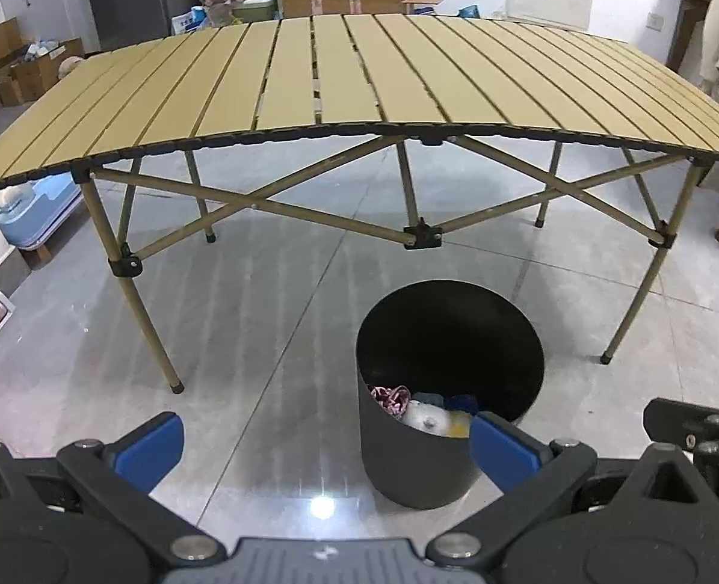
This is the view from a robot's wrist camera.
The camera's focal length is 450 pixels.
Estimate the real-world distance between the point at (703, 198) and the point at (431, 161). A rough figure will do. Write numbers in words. One hundred four centimetres.
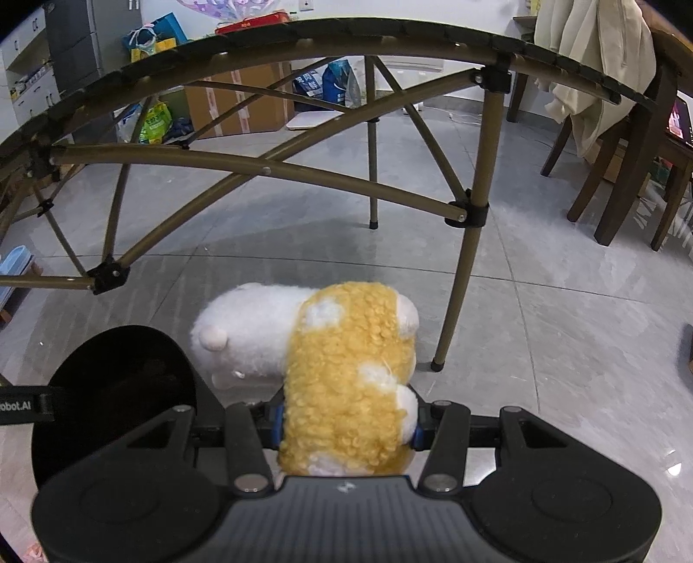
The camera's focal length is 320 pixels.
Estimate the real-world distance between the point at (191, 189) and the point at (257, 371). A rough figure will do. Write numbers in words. One hundred eighteen centimetres.
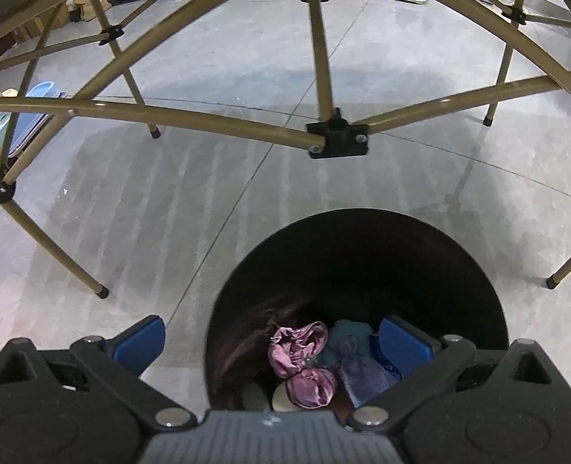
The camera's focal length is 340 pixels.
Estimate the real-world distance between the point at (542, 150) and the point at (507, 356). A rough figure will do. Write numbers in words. Eighty-five centimetres.
